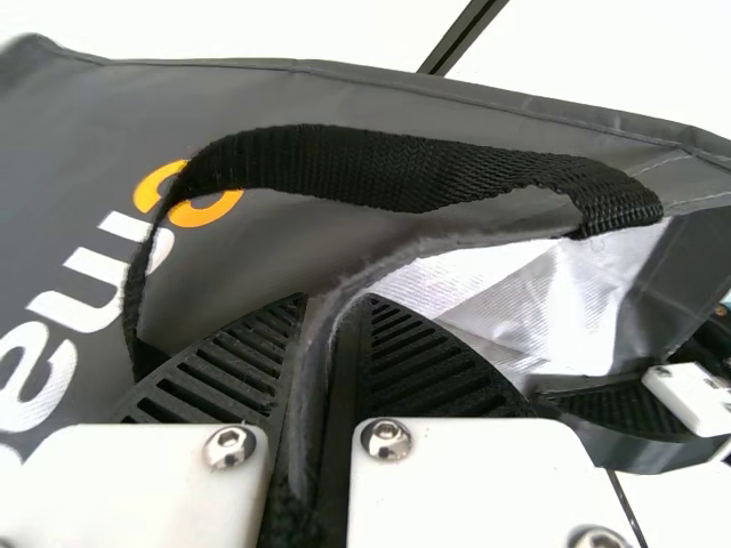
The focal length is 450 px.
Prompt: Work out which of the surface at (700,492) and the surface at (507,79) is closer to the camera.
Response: The surface at (507,79)

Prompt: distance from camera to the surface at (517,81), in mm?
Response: Approximately 530 millimeters

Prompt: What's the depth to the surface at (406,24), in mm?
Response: Approximately 390 millimeters

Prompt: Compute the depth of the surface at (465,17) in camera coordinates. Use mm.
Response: Approximately 405 millimeters

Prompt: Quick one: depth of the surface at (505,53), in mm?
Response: Approximately 472 millimeters

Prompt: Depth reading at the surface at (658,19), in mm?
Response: Approximately 499 millimeters

